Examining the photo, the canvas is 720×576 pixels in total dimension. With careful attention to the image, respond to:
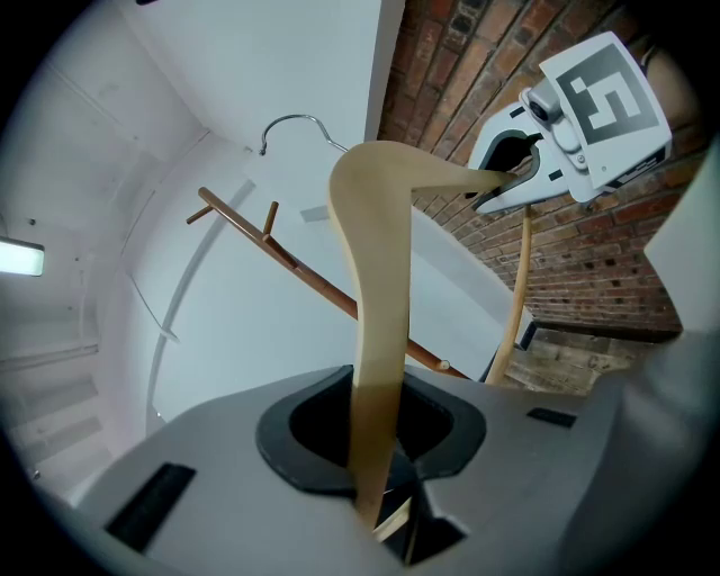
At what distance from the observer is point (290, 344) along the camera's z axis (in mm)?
890

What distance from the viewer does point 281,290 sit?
89.6 cm

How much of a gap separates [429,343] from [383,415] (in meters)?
0.86

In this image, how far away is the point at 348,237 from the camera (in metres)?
0.09

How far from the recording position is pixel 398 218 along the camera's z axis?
3.87 inches

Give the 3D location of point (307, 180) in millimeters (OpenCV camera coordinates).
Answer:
(-288, -571, 802)

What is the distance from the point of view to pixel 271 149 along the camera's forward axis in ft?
2.53

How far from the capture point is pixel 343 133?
44.0cm

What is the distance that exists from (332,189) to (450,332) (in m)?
0.94

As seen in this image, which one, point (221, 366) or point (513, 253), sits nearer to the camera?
point (513, 253)

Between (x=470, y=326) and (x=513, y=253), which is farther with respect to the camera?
(x=470, y=326)

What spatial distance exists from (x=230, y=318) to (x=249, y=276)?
29.4 centimetres

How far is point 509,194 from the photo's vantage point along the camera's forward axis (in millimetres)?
116

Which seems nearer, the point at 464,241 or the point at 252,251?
the point at 464,241

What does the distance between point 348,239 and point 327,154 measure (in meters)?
0.75

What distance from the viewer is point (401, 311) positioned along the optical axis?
87 mm

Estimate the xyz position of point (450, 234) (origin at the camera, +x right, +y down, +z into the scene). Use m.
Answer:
(0.458, -0.269, 0.796)

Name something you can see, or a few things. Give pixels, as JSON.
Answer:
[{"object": "metal hook", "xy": [298, 117]}]
